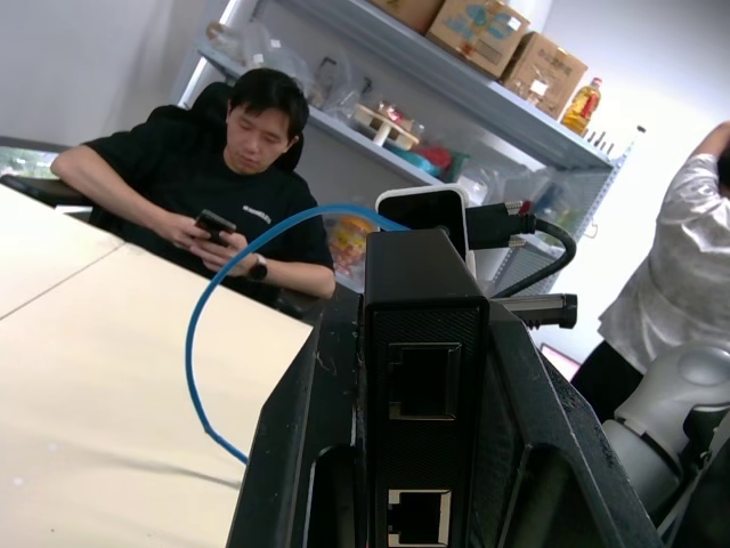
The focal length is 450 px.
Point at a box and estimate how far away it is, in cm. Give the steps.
Pixel: (545, 75)
Edges: (514, 56), (573, 92)
Size in pixels = sqrt((573 - 514)^2 + (92 - 56)^2) = 69 px
True size: about 24.7 cm
Distance = focal length * true size / size in pixels = 450 * 24.7 / 69 = 161.1 cm
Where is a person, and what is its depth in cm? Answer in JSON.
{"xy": [229, 172], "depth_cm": 111.8}
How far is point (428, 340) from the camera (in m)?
0.073
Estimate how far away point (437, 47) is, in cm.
144.2
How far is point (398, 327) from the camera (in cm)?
7.3
